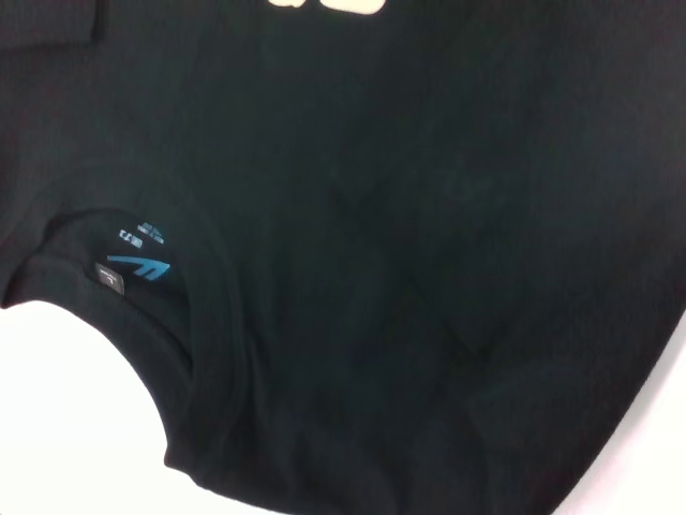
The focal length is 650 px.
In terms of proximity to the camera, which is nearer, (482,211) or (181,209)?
(482,211)

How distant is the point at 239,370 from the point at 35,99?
216 millimetres

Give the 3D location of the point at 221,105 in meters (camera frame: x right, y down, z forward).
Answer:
(-0.062, -0.074, 0.316)

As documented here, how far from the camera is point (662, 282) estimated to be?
0.214 metres

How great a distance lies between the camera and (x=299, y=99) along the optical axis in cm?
29.3

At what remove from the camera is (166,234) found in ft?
1.066

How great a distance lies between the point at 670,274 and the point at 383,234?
106mm

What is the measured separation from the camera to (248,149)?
1.000 feet

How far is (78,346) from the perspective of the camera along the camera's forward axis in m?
0.339

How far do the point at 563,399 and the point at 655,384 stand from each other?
3.0cm

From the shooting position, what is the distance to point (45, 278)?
35.6 centimetres

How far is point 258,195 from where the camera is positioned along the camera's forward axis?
0.299m

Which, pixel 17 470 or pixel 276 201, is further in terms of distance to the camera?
pixel 17 470

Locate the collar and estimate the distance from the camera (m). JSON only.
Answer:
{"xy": [205, 355], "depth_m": 0.301}

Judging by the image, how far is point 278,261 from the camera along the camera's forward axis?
0.950 ft

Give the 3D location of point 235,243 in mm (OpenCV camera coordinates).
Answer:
(-53, -8, 303)

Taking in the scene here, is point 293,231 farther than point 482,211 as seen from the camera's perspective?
Yes
